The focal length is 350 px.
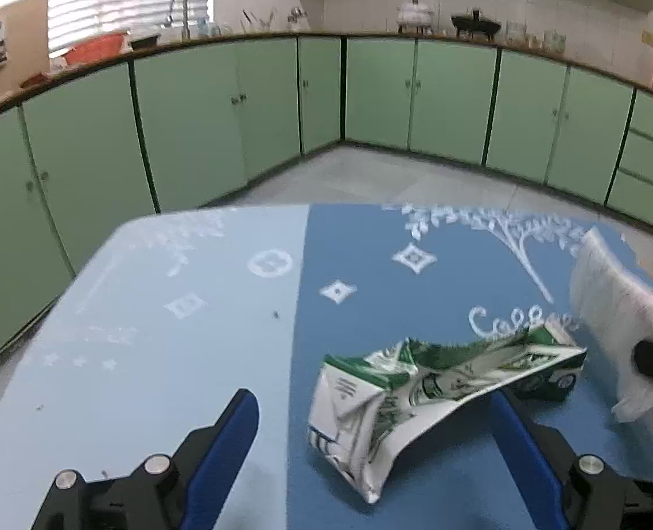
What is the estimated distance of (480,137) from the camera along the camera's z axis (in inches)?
69.34

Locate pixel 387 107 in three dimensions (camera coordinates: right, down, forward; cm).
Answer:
(34.2, -97.9, 200.7)

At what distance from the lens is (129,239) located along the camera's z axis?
1.022ft

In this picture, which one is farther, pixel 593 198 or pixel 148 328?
pixel 593 198

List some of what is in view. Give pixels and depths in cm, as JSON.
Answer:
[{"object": "crushed green-and-white carton", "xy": [419, 393], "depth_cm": 12.4}]

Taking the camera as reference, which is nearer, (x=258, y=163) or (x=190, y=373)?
(x=190, y=373)

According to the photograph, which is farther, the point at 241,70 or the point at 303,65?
the point at 303,65

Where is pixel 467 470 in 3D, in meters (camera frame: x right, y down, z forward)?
(0.059, 0.089, 0.125)

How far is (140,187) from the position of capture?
123.2 cm

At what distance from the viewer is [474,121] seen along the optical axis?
1733 mm

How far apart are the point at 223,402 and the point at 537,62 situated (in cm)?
196.4

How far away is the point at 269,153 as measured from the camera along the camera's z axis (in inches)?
69.62

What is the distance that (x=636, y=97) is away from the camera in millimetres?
1085

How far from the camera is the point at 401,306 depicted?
0.702ft

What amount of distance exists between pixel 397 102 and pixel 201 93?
3.859 feet

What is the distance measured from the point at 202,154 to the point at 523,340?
152.0cm

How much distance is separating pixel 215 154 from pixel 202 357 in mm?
1474

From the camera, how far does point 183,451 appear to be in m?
0.077
